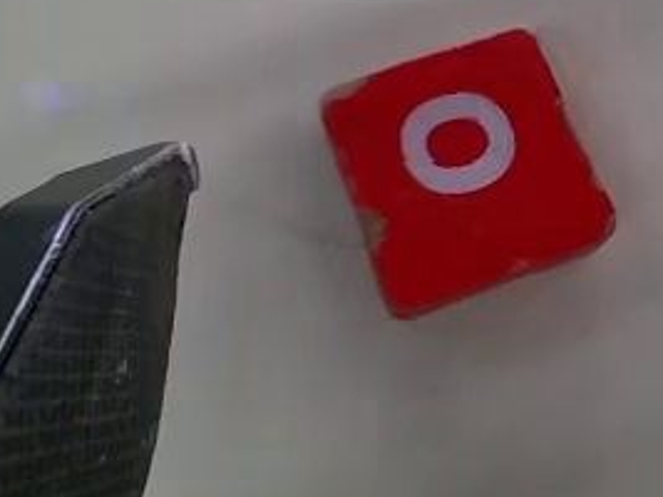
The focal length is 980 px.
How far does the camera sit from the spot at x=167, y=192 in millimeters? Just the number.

98

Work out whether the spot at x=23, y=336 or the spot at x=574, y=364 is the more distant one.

spot at x=574, y=364

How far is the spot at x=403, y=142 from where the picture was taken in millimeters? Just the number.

126

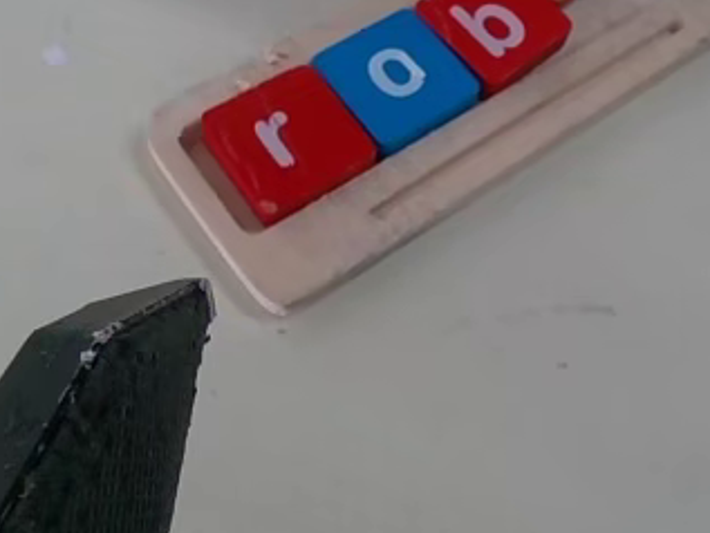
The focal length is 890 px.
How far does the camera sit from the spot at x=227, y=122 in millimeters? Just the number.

199

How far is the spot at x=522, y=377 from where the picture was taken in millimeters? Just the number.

184

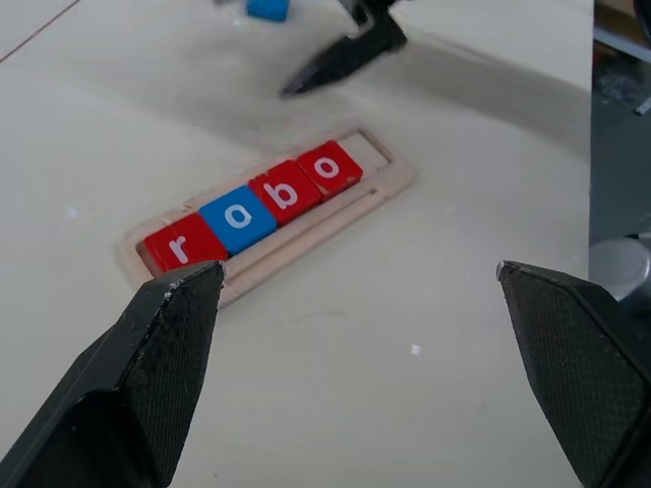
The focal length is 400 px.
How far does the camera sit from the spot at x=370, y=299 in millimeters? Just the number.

207

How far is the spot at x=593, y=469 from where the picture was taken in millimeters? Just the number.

66

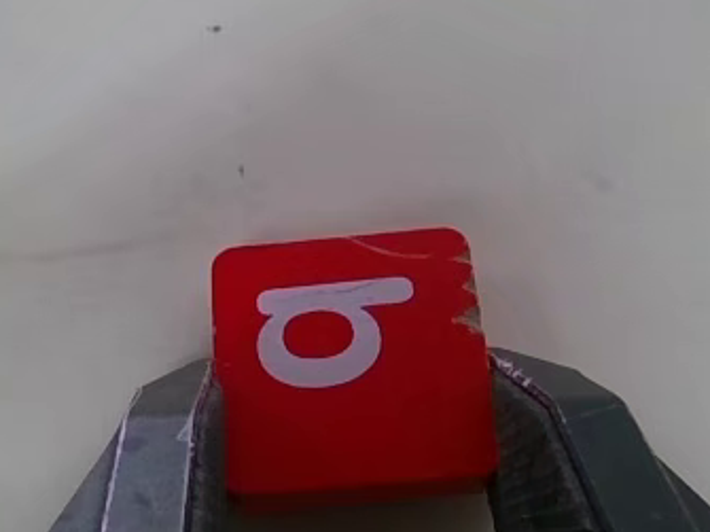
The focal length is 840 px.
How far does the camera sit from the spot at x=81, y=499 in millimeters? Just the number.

68

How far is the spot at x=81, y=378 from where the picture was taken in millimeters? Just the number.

107

